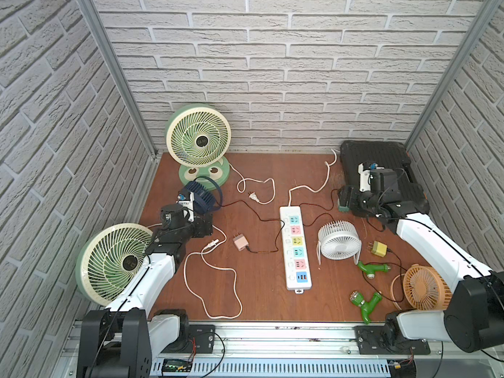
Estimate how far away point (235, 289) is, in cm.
82.2
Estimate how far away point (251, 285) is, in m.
0.85
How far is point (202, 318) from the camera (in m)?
0.80
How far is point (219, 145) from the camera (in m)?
0.99
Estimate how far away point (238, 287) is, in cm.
85.2
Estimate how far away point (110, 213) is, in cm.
95.1
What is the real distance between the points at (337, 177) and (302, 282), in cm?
49.4
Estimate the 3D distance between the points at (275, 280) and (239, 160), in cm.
56.4
